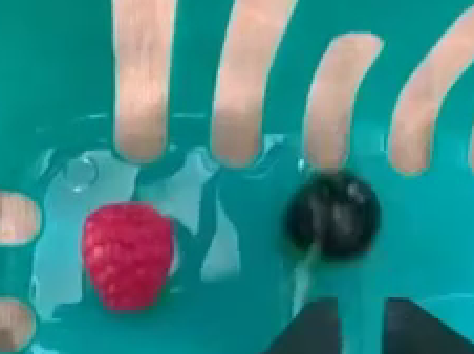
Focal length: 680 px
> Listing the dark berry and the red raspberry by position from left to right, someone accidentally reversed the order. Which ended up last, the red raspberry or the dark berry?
the red raspberry
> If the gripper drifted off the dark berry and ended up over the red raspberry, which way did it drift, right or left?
left
